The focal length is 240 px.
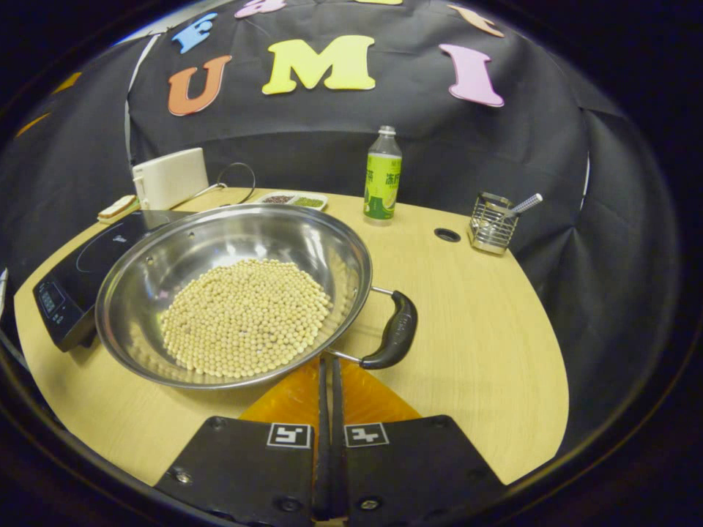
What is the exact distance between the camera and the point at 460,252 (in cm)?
38.7

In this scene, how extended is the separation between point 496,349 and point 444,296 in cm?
10.6

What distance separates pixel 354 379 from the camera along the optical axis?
0.382ft

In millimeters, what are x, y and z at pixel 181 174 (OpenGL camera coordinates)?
(-446, 280, -465)

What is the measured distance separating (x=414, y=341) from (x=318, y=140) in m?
0.66

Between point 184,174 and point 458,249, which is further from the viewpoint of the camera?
point 184,174

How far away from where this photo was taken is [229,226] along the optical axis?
0.28 m

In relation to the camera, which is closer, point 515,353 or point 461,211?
point 515,353

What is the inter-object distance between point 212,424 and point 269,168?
781mm

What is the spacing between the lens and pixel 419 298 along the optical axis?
0.28 metres

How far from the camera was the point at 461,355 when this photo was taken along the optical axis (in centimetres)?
20.7

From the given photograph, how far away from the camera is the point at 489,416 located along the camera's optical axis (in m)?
0.14

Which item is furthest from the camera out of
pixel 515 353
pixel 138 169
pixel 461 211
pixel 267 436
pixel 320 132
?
pixel 461 211

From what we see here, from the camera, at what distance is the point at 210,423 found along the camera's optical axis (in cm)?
5.6

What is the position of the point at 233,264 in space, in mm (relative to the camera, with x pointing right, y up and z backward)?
(-149, -1, -270)

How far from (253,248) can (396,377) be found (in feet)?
0.79

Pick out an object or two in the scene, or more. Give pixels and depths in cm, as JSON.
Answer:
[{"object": "pale wood-grain bench", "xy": [478, 344], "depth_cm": 21.9}]

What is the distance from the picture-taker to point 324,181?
686mm
